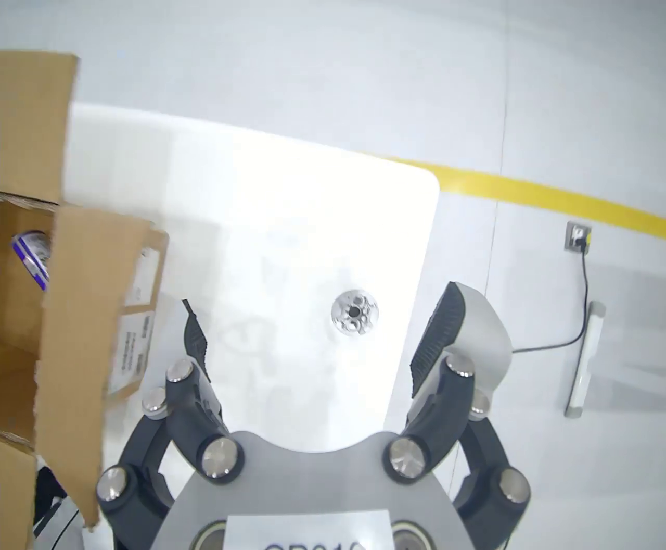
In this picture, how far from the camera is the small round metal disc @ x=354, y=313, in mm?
about 302mm
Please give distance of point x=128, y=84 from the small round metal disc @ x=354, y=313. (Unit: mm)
about 1284mm
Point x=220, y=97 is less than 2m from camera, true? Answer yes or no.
yes
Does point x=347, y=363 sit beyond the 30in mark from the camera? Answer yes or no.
no
